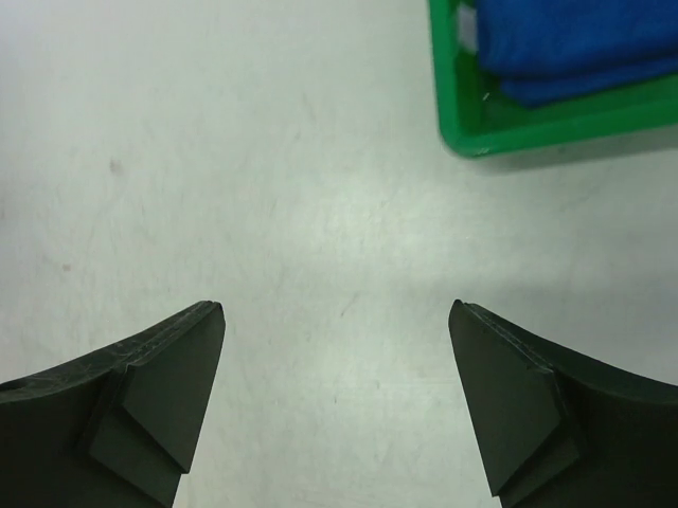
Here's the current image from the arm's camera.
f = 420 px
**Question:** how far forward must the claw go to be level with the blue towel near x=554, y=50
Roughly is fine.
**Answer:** 0.15m

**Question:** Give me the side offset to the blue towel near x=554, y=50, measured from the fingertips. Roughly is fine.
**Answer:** Right 0.12m

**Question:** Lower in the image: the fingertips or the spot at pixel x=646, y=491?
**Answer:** The spot at pixel x=646, y=491

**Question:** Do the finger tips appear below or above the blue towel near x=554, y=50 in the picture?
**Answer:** Below

